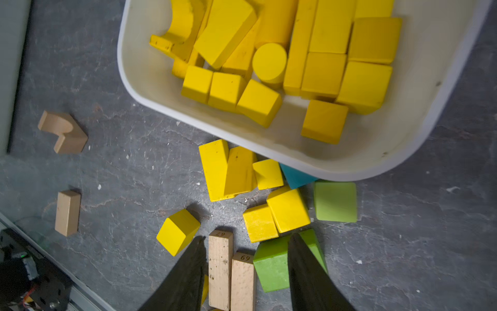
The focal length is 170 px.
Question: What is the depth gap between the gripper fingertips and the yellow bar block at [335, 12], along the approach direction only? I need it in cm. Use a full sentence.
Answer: Moving straight along its axis, the tool tip reaches the level of the yellow bar block at [335, 12] after 11.0 centimeters.

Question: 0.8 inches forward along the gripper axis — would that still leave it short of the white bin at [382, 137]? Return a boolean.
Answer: True

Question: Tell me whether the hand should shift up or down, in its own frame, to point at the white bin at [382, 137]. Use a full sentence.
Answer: To aim directly at the white bin at [382, 137], the end effector must shift, in its own frame, up.

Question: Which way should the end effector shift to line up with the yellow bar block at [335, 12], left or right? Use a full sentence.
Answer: The side of the gripper that the yellow bar block at [335, 12] is on is the right.

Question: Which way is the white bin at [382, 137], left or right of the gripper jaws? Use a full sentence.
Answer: Horizontally, the white bin at [382, 137] is offset from the gripper to the right.

